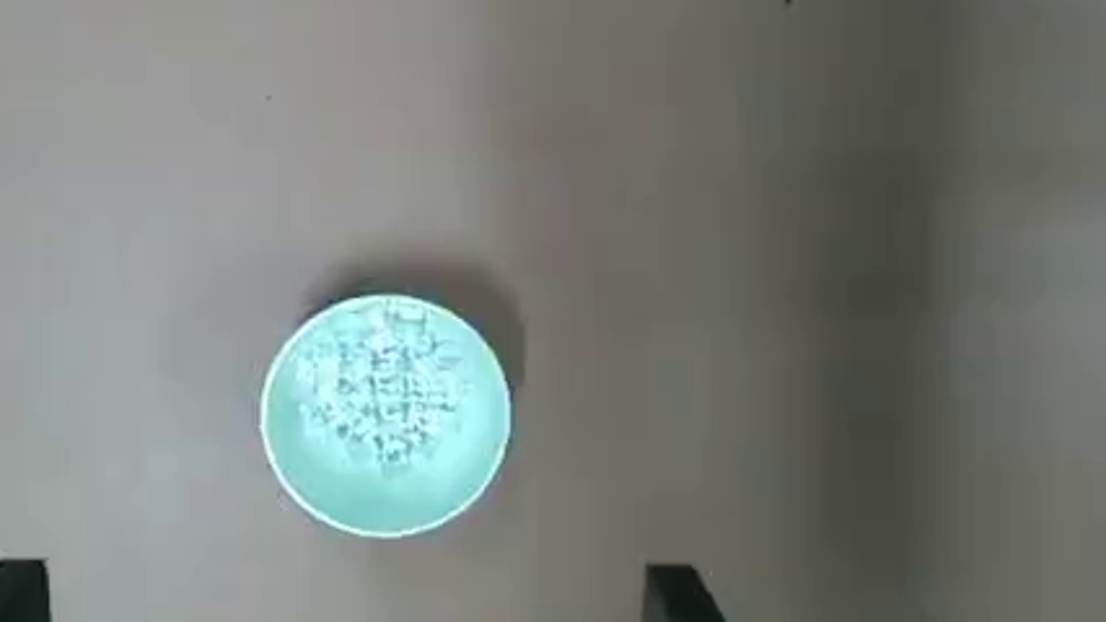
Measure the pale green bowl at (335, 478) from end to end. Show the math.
True size ≈ 13.8 cm
Endpoints: (260, 417), (511, 417)
Size in pixels = 511 - 260 = 251 px
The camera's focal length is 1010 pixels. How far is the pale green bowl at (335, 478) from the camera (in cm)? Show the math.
Depth = focal length · true size / size in pixels = 1010 · 13.8 / 251 = 55.5 cm
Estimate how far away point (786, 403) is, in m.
0.604
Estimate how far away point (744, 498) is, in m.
0.610
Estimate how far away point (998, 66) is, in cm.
58.3
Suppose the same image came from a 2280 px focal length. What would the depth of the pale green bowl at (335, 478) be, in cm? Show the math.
Depth = focal length · true size / size in pixels = 2280 · 13.8 / 251 = 125.4 cm
